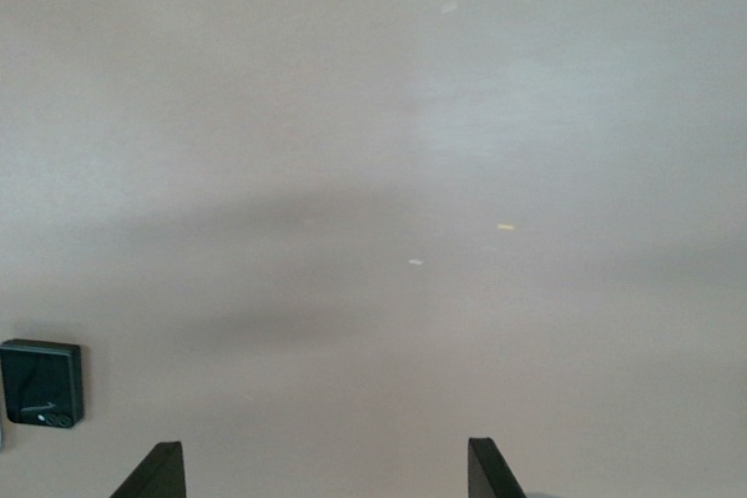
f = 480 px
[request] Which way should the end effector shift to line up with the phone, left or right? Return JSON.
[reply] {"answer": "left"}
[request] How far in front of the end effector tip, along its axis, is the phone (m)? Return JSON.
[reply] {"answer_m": 0.305}
